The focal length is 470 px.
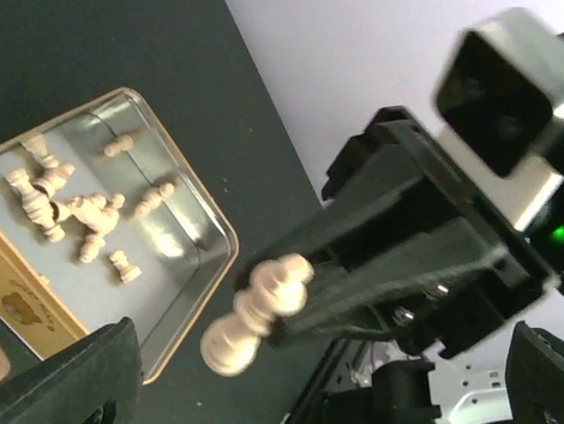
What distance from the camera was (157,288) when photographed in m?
0.436

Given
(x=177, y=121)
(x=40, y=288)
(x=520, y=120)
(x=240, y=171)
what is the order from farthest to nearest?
(x=240, y=171) > (x=177, y=121) > (x=40, y=288) > (x=520, y=120)

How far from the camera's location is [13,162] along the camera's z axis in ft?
1.181

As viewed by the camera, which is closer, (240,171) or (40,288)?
(40,288)

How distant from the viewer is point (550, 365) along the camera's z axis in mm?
74

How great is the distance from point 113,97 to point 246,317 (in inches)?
12.75

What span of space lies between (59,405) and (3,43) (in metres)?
0.404

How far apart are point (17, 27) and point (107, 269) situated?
0.218 m

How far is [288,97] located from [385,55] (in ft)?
0.588

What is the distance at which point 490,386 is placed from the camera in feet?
1.531

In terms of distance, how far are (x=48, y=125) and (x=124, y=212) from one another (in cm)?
11.2

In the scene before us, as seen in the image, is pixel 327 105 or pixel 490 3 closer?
pixel 490 3

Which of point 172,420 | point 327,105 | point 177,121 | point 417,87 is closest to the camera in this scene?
point 172,420

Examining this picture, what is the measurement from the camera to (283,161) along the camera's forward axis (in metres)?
0.721

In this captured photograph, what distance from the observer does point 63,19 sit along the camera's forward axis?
448mm

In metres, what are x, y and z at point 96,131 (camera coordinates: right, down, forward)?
(-0.166, -0.073, 0.435)

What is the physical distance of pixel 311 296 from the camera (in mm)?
147

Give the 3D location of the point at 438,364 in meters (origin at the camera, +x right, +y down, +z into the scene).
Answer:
(0.171, 0.166, 0.506)

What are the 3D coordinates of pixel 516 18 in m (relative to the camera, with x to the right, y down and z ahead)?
(0.076, -0.062, 0.143)

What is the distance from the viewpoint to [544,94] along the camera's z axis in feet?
0.434

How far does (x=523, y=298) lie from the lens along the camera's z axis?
17.3 centimetres

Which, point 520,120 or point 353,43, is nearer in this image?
point 520,120

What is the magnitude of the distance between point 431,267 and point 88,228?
0.315 meters
